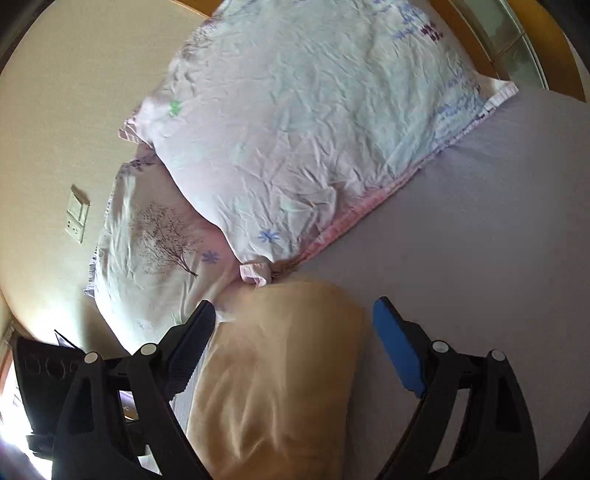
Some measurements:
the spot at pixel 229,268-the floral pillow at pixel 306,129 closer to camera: floral pillow at pixel 306,129
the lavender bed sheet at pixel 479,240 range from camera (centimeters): 14
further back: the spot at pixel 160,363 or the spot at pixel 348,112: spot at pixel 348,112
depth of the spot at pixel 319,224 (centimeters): 28
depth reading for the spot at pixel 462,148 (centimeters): 19
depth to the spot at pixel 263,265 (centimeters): 31
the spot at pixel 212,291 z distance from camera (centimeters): 34
